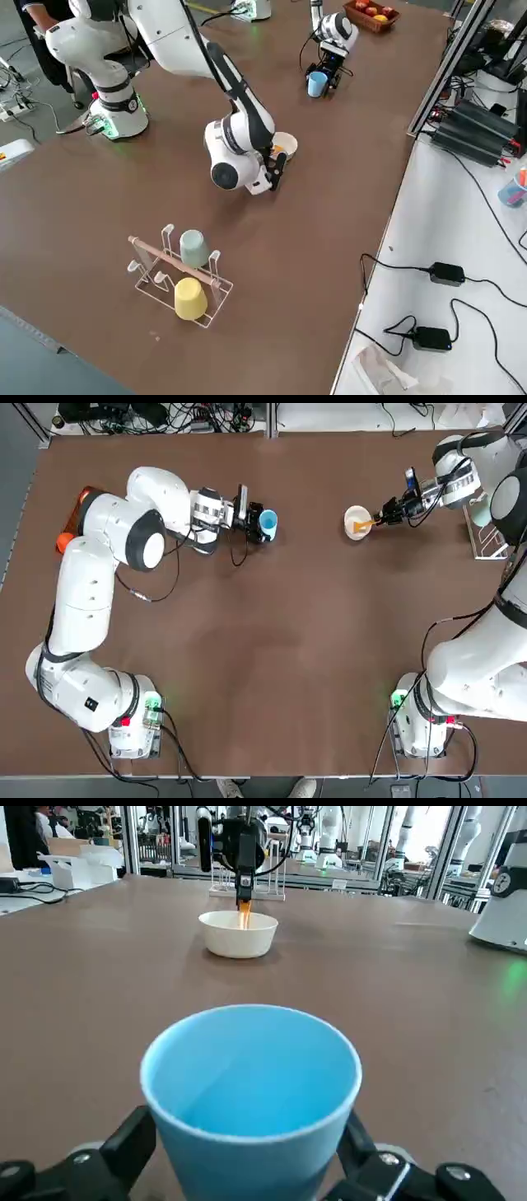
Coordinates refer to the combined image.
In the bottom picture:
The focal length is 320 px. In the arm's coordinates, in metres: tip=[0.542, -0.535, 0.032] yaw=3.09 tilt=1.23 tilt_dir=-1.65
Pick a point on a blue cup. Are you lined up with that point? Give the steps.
Blue cup: pixel (251, 1111)
Where the gripper would land if it went straight down: (247, 1111)
Error right in the image ≈ 0.002 m
Error up in the image ≈ 0.000 m
Image right, in the arm's axes = (cos(yaw), sin(yaw)) = (cos(3.09), sin(3.09)) = (-0.999, 0.052)
Image up, in the arm's axes = (-sin(yaw), cos(yaw)) = (-0.052, -0.999)
Move = error right × image right + error up × image up = 0.002 × (-0.999, 0.052) + 0.000 × (-0.052, -0.999) = (-0.002, 0.000) m
New position = tip + move = (0.542, -0.535) + (-0.002, 0.000) = (0.540, -0.535) m
Distance to move = √((-0.002)² + 0.000²) = 0.002 m
Lined up (within 0.02 m)? 0.002 < 0.02, so yes
